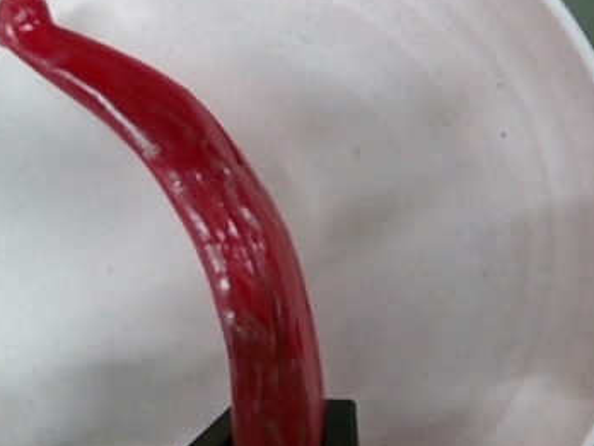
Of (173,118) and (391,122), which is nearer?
(173,118)

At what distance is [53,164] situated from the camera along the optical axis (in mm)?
161

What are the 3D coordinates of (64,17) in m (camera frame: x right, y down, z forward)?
(-0.053, -0.047, 0.152)

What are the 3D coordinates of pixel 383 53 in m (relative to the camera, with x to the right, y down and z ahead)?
(0.020, -0.040, 0.153)

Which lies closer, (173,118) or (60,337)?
(173,118)

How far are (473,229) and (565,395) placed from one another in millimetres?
46

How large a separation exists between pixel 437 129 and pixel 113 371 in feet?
0.338

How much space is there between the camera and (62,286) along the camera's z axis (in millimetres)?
169

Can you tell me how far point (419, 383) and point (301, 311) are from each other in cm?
5.9

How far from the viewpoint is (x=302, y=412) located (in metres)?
0.130

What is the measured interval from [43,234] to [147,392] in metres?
0.049

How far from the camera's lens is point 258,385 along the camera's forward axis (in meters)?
0.128

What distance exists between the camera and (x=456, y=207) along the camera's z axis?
0.163m

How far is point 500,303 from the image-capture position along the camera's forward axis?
0.547 feet

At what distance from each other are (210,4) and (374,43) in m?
0.039

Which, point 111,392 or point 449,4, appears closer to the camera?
point 449,4

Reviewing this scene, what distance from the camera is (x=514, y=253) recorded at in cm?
16.3

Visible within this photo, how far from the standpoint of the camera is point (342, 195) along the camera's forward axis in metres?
0.163

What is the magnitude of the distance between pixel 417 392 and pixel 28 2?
13.1 centimetres

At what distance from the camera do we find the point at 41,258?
167 mm

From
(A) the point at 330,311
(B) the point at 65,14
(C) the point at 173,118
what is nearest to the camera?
(C) the point at 173,118

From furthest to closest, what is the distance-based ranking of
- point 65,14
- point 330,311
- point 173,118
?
point 330,311, point 65,14, point 173,118

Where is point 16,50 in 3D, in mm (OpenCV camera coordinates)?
(-56, -34, 131)
